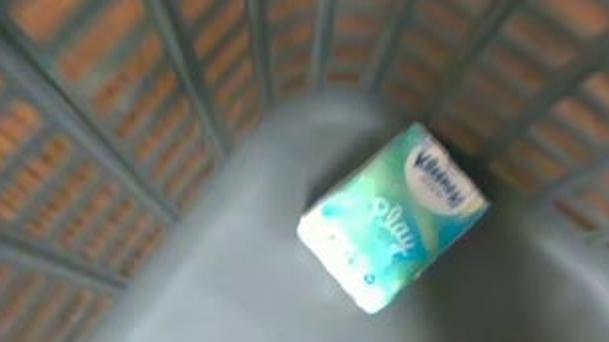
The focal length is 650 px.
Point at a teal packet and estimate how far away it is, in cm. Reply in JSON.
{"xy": [405, 205], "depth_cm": 29.4}
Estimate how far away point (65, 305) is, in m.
0.23
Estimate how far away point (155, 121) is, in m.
0.20
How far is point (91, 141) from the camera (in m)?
0.17
